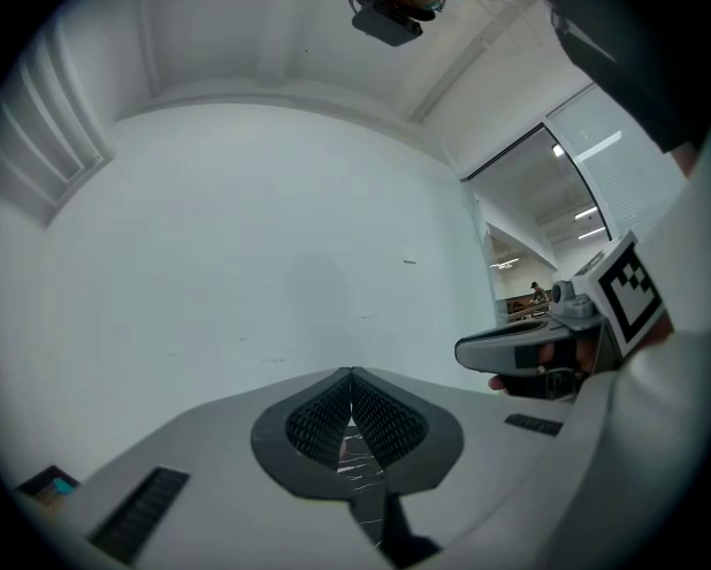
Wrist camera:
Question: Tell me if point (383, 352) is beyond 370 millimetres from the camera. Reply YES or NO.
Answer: YES

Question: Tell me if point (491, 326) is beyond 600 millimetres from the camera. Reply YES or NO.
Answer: YES

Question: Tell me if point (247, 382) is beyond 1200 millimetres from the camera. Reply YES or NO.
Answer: NO

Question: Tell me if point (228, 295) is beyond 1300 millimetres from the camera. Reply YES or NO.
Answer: NO

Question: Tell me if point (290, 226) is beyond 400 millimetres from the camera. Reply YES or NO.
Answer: YES

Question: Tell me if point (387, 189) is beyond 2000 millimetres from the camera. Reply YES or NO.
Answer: NO

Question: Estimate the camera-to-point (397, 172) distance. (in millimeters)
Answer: 1038 millimetres

